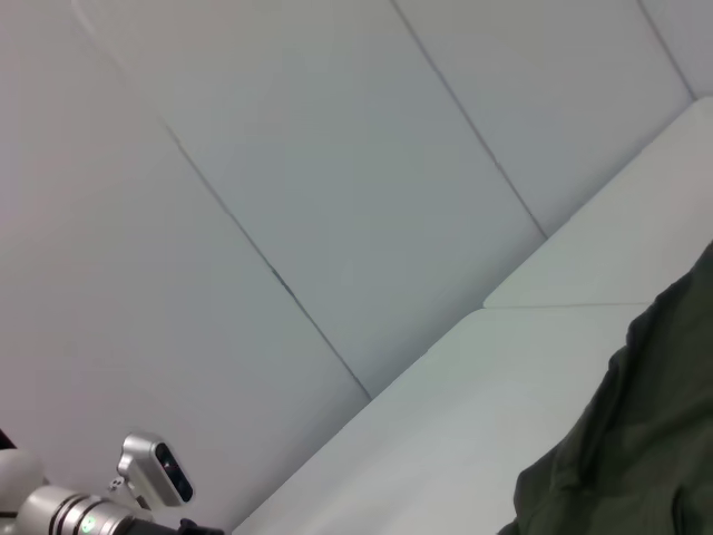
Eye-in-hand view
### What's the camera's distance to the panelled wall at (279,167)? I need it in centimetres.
102.4

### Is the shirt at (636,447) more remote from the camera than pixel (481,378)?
no

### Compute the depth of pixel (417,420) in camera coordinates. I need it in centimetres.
84.7

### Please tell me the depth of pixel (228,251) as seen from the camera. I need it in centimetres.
99.8

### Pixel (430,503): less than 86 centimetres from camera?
yes

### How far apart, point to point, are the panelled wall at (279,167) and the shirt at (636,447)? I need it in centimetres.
67.7

